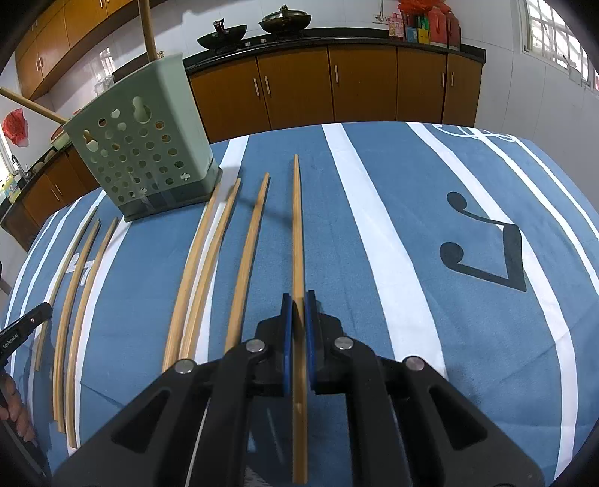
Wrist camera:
(1) please estimate depth for the single chopstick @ (249, 259)
[inches]
Solution: 6.2 inches.
(2) Point to a blue cloth, then give the depth in inches.
Solution: (411, 232), 6.2 inches
(3) The surface at (373, 341) or the surface at (327, 126), farther from camera?
Solution: The surface at (327, 126).
